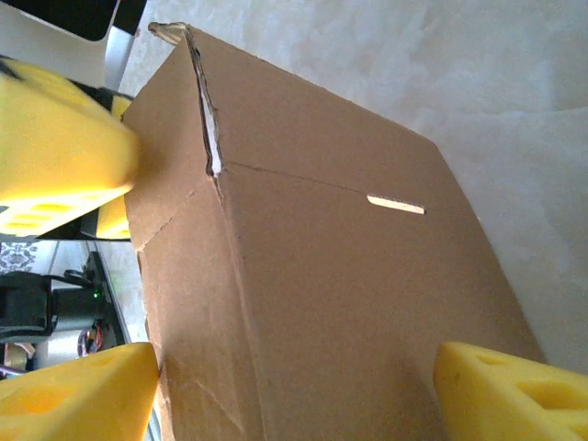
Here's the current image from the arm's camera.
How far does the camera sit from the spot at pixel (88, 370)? 7.4 cm
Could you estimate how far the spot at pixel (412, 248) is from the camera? 13.3 cm
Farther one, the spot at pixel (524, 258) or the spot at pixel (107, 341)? The spot at pixel (107, 341)
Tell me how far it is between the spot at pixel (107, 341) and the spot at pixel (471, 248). 51.2 cm
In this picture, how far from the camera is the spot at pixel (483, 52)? 19.3 cm
